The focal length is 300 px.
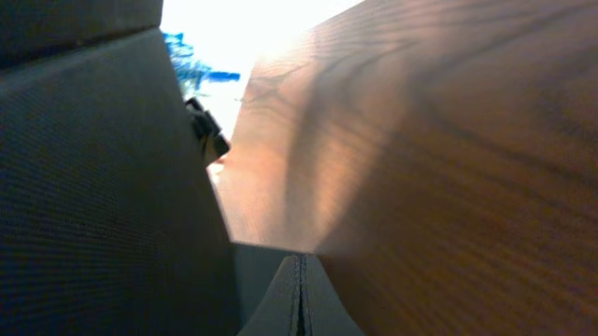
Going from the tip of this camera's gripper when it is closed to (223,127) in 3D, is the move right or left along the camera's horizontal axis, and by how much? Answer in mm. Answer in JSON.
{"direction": "left", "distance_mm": 272}

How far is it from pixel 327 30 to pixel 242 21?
0.714 metres

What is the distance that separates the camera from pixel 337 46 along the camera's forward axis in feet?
1.206

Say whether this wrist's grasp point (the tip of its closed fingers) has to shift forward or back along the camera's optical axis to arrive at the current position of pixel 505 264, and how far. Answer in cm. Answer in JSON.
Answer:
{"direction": "forward", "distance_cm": 4.5}

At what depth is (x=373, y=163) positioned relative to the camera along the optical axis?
0.819ft

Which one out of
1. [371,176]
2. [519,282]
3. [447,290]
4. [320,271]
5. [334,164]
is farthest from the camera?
[334,164]

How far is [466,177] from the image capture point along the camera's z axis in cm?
16.9

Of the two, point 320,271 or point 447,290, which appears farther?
point 447,290

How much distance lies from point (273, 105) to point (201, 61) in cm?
60.5

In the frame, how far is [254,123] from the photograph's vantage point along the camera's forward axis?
666 mm

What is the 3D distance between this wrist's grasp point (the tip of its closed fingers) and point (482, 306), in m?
0.108

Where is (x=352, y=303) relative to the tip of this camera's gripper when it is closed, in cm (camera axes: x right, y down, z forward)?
(4.3, 7.0, 13.5)

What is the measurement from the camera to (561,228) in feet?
0.407

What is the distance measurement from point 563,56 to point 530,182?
2.37 inches

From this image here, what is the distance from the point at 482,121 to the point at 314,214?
7.46 inches

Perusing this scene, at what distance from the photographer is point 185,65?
3.378 feet

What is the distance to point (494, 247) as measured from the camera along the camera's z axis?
0.146m

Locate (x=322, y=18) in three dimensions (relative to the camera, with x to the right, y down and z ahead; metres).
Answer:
(0.039, -0.217, 0.441)

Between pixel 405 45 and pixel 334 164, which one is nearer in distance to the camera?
pixel 405 45

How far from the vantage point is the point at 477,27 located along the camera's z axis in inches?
7.32

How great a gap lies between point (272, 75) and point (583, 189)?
572 millimetres

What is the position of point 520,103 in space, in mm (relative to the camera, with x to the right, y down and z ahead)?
(113, -32, 151)

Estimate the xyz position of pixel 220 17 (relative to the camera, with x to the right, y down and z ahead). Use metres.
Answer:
(-0.252, -0.494, 0.997)

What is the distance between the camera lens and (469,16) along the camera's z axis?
194mm

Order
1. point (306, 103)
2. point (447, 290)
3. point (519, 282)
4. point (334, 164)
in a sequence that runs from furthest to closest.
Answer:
point (306, 103), point (334, 164), point (447, 290), point (519, 282)

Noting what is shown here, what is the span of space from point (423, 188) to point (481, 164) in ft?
0.132
